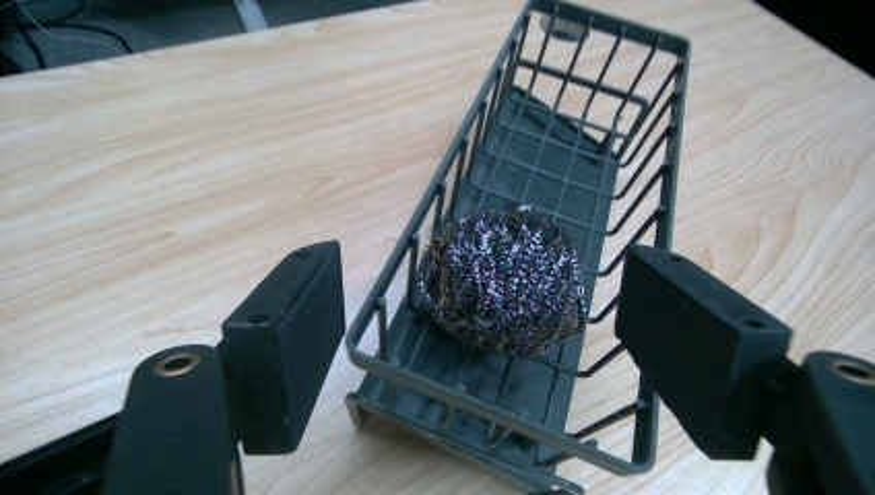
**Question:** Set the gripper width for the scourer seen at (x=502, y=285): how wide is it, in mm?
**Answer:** 58mm.

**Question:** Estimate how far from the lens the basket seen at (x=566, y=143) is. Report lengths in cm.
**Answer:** 29.0cm.

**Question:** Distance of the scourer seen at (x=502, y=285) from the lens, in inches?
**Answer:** 6.2in.

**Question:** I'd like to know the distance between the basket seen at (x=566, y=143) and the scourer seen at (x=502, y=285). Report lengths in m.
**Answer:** 0.167m.

